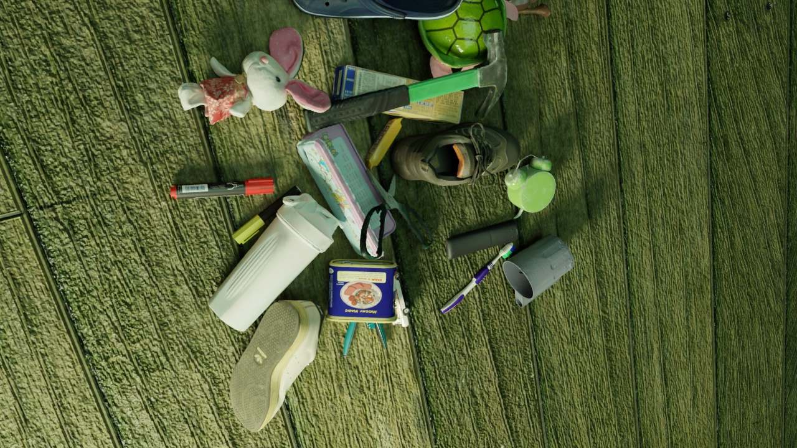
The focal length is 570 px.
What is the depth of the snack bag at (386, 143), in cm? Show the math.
Edges: (400, 117), (367, 168)
Real span across the line of sight ≈ 9.7 cm
Apparent span = √((400 - 367)² + (168 - 117)²) = 61 px
Depth = focal length · real span / apparent span = 570 · 9.7 / 61 = 90.6 cm
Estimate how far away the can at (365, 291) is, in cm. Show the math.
Edges: (328, 290), (394, 290)
Real span across the line of sight ≈ 10.8 cm
Apparent span = 394 - 328 = 66 px
Depth = focal length · real span / apparent span = 570 · 10.8 / 66 = 93.3 cm
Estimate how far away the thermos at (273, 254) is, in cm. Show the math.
Edges: (319, 204), (230, 327)
Real span across the line of sight ≈ 22.9 cm
Apparent span = √((319 - 230)² + (327 - 204)²) = 152 px
Depth = focal length · real span / apparent span = 570 · 22.9 / 152 = 85.9 cm
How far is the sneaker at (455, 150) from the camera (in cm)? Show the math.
Edges: (393, 170), (517, 140)
Real span across the line of sight ≈ 20.7 cm
Apparent span = √((517 - 393)² + (170 - 140)²) = 128 px
Depth = focal length · real span / apparent span = 570 · 20.7 / 128 = 92.2 cm
